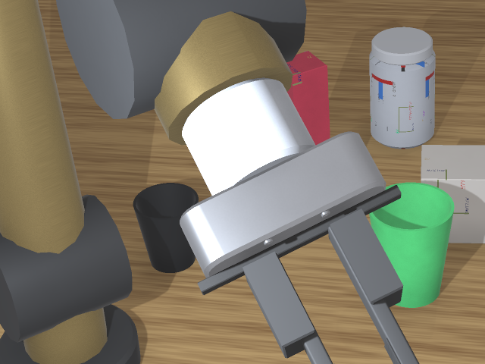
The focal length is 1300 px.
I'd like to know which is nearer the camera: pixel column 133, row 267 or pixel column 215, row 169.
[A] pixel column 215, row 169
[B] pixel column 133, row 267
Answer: A
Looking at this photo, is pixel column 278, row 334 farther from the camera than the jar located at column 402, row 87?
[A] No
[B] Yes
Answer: A
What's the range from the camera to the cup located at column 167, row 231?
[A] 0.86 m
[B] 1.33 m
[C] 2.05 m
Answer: B
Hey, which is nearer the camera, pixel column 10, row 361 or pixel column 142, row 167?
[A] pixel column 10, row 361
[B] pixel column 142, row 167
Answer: A
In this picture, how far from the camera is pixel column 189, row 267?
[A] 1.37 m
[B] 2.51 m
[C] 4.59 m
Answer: A
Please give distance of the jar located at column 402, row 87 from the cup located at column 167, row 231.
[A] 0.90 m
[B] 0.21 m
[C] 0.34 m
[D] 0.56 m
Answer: C
